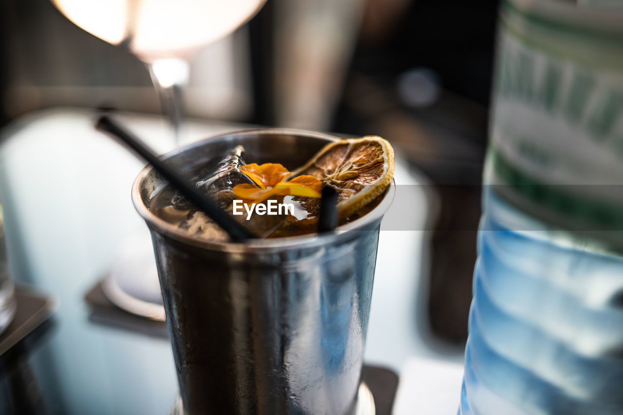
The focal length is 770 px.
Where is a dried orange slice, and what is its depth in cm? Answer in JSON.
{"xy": [353, 171], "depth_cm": 31.2}
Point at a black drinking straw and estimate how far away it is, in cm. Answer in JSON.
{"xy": [176, 180], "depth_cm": 25.7}
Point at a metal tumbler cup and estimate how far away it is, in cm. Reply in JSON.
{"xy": [264, 298], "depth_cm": 25.7}
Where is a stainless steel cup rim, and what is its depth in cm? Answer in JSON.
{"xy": [255, 242], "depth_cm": 24.6}
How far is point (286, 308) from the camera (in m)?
0.261
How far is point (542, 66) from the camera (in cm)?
23.7
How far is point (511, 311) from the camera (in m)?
0.268
